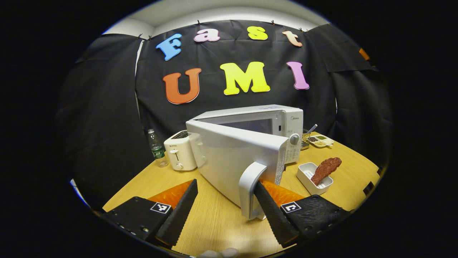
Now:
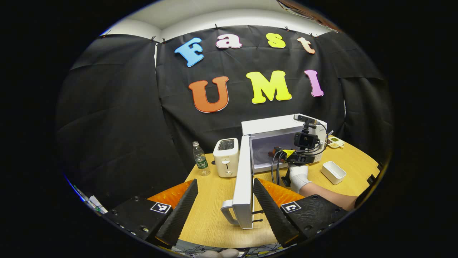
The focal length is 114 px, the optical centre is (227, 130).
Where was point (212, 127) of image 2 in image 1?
[181, 118]
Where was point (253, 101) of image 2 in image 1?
[225, 92]
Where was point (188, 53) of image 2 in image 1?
[167, 48]
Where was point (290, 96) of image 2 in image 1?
[268, 88]
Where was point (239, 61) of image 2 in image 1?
[214, 53]
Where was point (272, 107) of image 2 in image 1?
[247, 99]
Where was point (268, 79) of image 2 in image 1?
[244, 70]
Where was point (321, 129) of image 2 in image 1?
[293, 118]
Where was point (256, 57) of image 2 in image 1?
[233, 48]
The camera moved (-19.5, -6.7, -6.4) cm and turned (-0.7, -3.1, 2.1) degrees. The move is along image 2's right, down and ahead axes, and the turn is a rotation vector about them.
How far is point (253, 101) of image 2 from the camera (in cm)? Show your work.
In image 1: (225, 92)
Lens distortion: too large to triangulate
Estimated depth ~ 90.3 cm
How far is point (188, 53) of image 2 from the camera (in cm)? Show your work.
In image 1: (167, 48)
Lens distortion: too large to triangulate
Estimated depth ~ 76.7 cm
